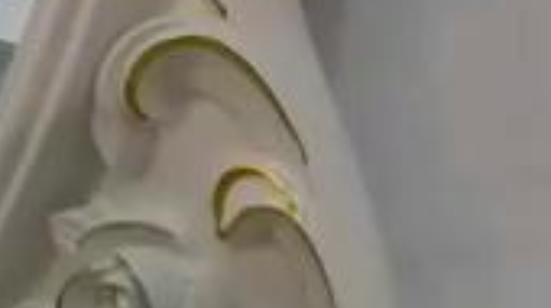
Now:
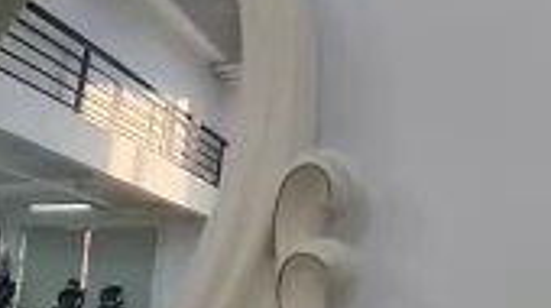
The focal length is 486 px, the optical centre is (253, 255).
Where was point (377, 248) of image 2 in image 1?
out of view
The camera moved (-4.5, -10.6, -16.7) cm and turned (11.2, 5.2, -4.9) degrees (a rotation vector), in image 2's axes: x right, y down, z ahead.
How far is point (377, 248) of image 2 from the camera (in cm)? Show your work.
In image 1: out of view, so can't triangulate
Depth by eye ~ 37.2 cm
